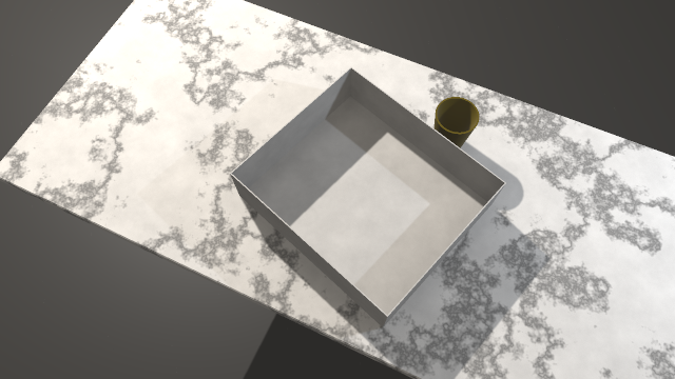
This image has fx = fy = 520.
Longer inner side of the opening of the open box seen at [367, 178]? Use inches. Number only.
12.9
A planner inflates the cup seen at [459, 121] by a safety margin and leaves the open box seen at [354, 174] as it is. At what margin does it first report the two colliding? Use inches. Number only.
0.3
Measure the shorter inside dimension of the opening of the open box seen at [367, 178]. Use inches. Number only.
11.1
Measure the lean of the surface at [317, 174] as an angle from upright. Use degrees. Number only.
90
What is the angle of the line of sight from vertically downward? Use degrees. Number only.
25
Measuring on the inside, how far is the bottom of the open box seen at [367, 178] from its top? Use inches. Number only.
3.4
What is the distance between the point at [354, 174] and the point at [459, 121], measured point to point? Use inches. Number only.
8.2
